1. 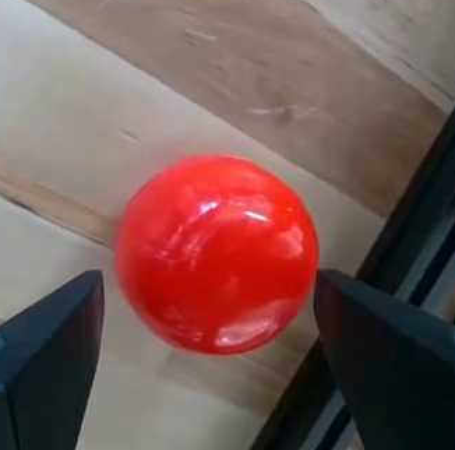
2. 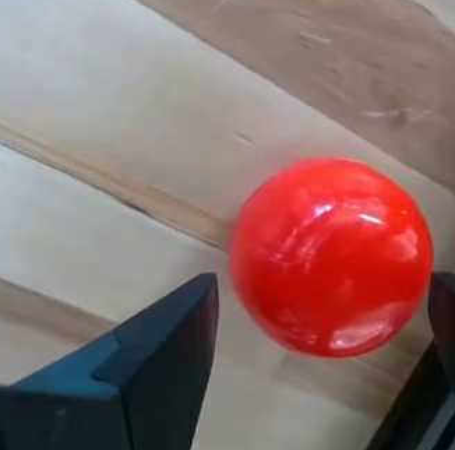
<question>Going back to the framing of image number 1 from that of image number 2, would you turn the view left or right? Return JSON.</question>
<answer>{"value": "right"}</answer>
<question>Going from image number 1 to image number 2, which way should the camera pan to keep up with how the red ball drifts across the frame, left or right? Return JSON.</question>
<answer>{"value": "right"}</answer>
